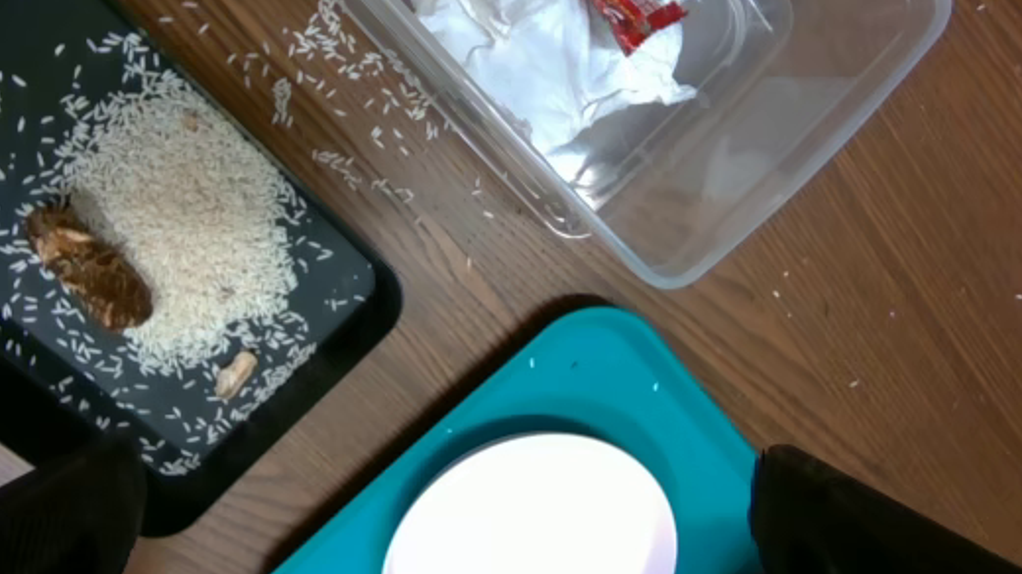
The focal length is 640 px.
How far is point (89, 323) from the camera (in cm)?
32.1
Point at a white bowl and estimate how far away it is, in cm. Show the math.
Location: (541, 519)
Opposite edges: (407, 515), (671, 515)
Apparent size = 671 - 407 = 264 px
Physical size ≈ 16.8 cm
Distance = focal length · physical size / apparent size = 640 · 16.8 / 264 = 40.7 cm
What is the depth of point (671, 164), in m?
0.37
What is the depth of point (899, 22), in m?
0.28
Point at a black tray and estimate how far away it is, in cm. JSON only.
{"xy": [40, 396], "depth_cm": 32.2}
